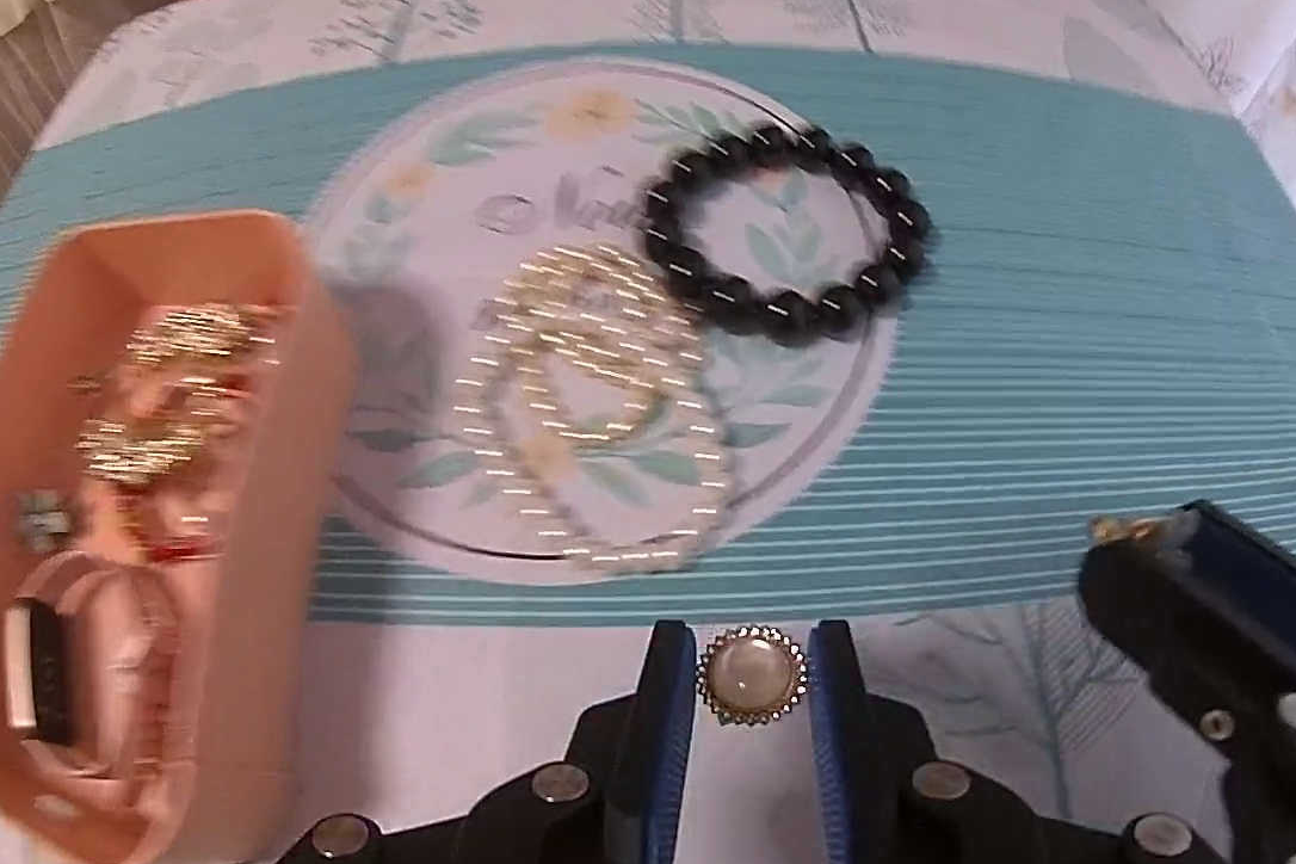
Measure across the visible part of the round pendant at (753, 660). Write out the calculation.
Physical size: about 1.7 cm
Opposite edges: (753, 625), (753, 726)
Apparent size = 726 - 625 = 101 px
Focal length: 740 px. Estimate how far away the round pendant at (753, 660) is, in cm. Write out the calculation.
Depth = focal length * physical size / apparent size = 740 * 1.7 / 101 = 12.5 cm
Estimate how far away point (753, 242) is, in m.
0.23
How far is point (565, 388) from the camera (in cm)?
20.0
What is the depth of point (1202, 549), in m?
0.12
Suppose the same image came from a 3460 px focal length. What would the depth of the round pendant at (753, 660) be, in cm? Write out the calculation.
Depth = focal length * physical size / apparent size = 3460 * 1.7 / 101 = 58.2 cm
